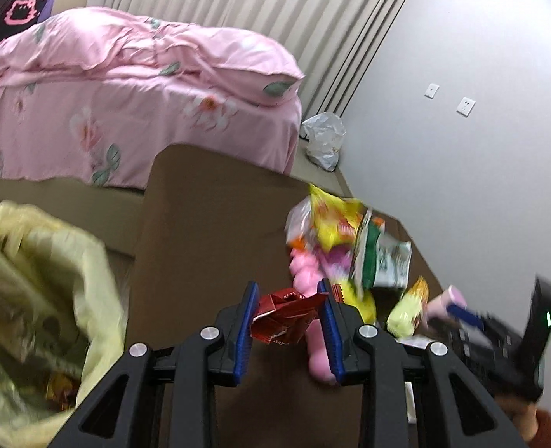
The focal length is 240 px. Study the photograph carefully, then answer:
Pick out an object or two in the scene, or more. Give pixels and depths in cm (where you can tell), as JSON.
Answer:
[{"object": "crumpled red wrapper", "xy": [285, 317], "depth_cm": 10.8}, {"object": "brown table", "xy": [196, 224], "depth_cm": 24.4}, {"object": "open yellow trash bag", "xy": [37, 286]}]

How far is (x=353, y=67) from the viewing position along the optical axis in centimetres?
176.8

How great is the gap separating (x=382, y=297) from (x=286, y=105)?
1.353 feet

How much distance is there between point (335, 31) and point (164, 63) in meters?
1.943

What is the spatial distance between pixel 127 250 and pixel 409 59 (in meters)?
1.917

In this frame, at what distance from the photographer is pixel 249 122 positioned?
16.84 inches

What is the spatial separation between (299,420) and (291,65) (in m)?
0.466

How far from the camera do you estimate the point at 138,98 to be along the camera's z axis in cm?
36.8

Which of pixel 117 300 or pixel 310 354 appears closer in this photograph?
pixel 117 300

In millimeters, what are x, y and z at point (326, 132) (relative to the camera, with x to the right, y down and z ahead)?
(375, -686, 1672)

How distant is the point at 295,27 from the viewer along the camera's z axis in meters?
1.545

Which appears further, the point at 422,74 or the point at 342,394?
the point at 422,74

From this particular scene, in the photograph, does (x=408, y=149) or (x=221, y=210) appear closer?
(x=221, y=210)

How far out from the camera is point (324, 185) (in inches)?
65.28

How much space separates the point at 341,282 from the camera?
0.235 m

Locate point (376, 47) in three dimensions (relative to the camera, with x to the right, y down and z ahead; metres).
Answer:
(0.902, -1.636, 1.610)

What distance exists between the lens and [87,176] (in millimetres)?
454

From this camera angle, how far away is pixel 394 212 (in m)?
1.158
